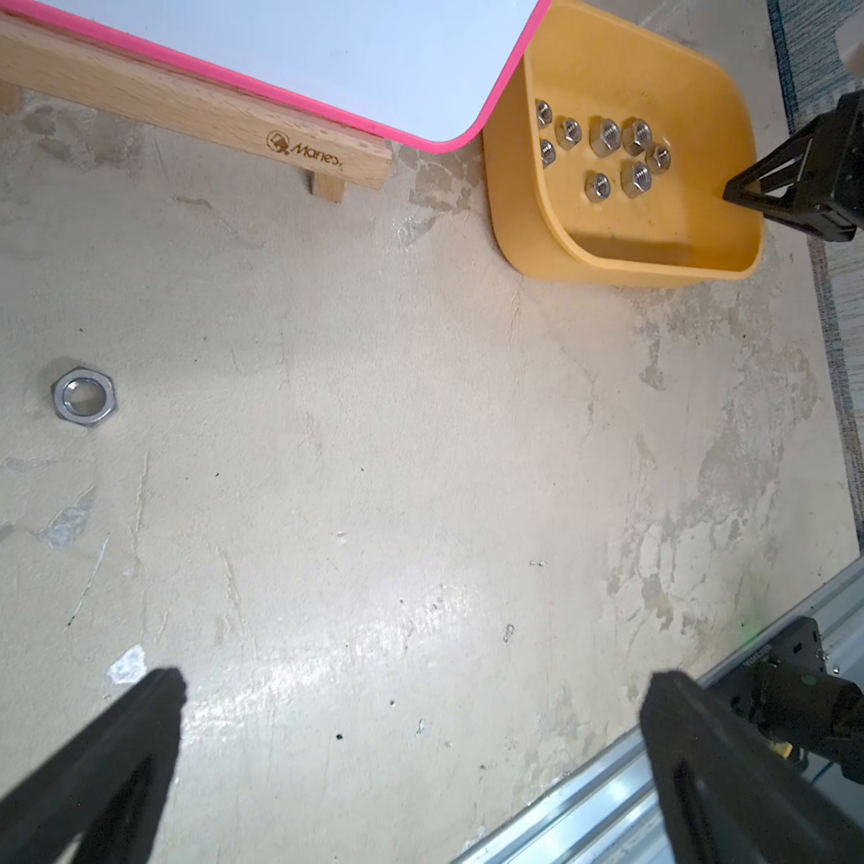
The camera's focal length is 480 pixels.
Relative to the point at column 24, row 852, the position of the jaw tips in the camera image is higher.
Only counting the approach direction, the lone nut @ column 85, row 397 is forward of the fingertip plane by 14.4 cm.
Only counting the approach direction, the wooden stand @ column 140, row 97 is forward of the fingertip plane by 16.9 cm.
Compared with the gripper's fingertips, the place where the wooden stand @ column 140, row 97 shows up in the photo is higher.
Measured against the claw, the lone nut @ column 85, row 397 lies left.
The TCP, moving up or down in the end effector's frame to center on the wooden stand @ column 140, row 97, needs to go 10.9 cm up.
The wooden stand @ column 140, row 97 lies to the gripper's left.
